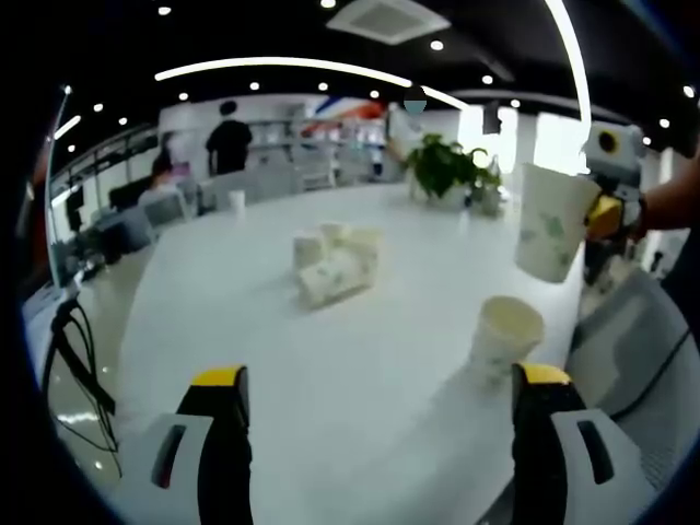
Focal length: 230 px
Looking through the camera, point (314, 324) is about 30 centimetres away.
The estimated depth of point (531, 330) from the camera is 19 centimetres.
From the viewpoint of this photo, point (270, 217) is 75 centimetres away.
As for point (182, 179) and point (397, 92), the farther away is point (397, 92).
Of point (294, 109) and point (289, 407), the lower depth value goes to point (289, 407).
